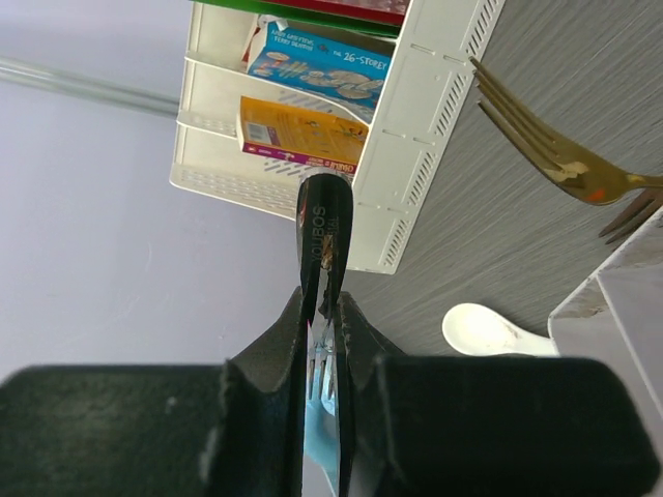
The depth at the point at (467, 62) is 390mm.
Along the camera's viewing axis, the point at (291, 78) is 447mm out.
As far as I can tell, the point at (338, 138) is 520mm from the camera.
Along the camera's viewing axis, the point at (249, 69) is 449mm out.
Taking the point at (588, 125) as the reference, the point at (80, 290) is farther away by 319mm.
The depth at the point at (271, 70) is 435mm.
